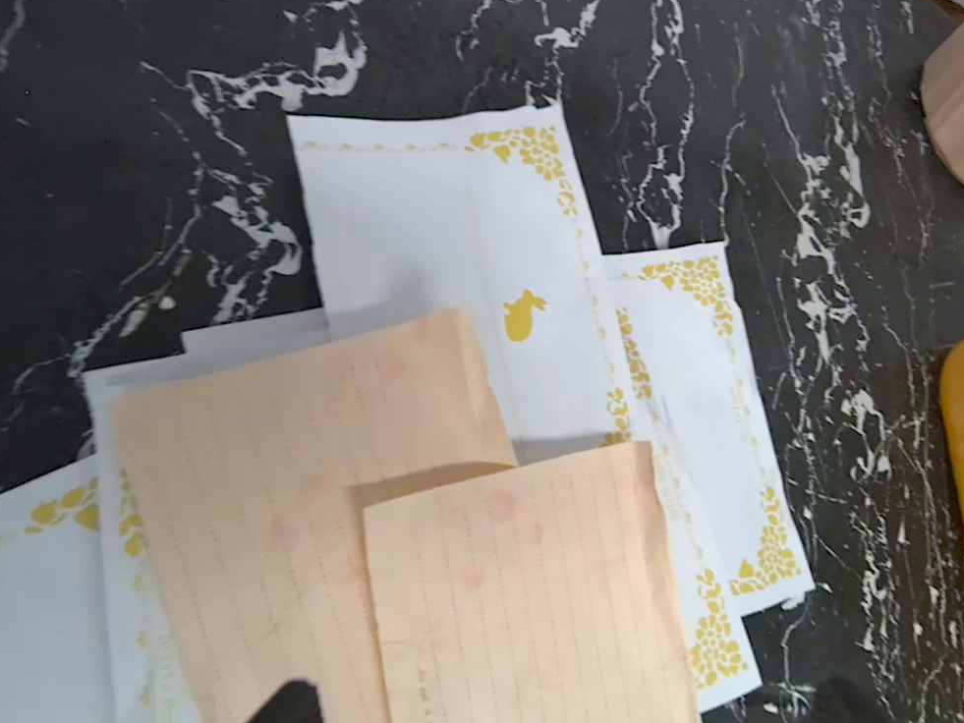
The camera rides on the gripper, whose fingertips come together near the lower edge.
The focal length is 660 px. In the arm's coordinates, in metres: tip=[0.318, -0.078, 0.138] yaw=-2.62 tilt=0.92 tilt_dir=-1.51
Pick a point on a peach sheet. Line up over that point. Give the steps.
Peach sheet: pixel (535, 686)
Spot straight below the gripper: (365, 649)
Error right in the image: about 0.053 m
Error up in the image: about -0.012 m
Image right, in the arm's axes = (cos(yaw), sin(yaw)) = (cos(-2.62), sin(-2.62)) = (-0.867, -0.498)
Image up, in the arm's axes = (-sin(yaw), cos(yaw)) = (0.498, -0.867)
Move = error right * image right + error up * image up = 0.053 * (-0.867, -0.498) + (-0.012) * (0.498, -0.867) = (-0.052, -0.016) m
Goal = tip + move = (0.318, -0.078) + (-0.052, -0.016) = (0.266, -0.094) m
Distance to move = sqrt((-0.052)^2 + (-0.016)^2) = 0.054 m
Lined up to begin with (within 0.02 m)? 0.054 >= 0.02, so no
